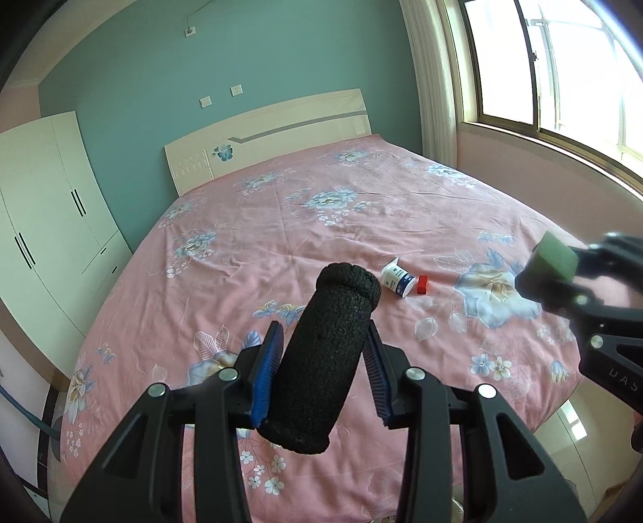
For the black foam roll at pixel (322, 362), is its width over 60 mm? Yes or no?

No

